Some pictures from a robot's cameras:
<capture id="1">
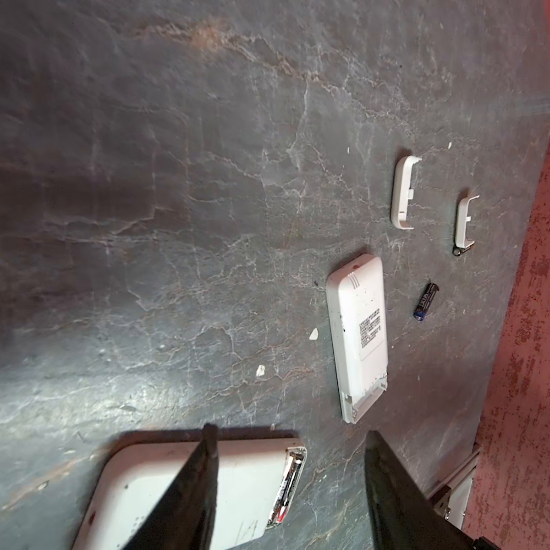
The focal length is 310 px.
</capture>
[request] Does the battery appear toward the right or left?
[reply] Right
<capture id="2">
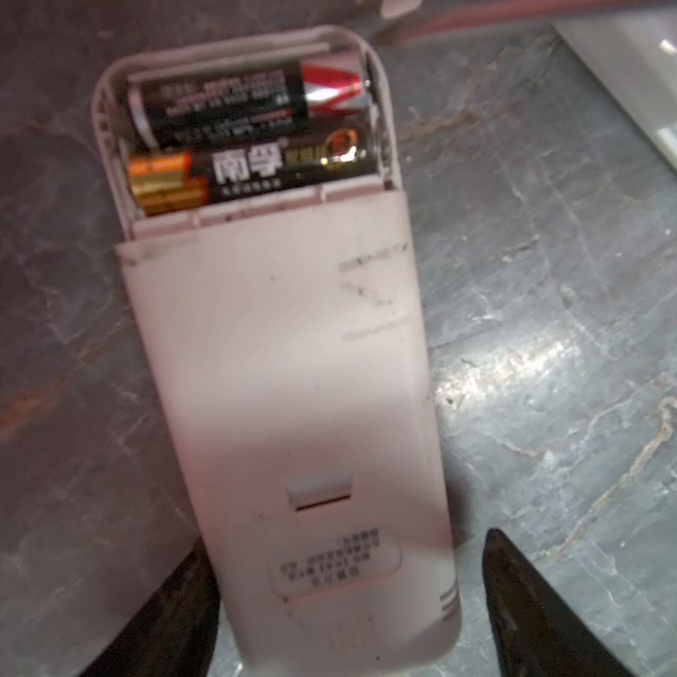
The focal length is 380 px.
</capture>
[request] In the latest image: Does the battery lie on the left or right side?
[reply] Left
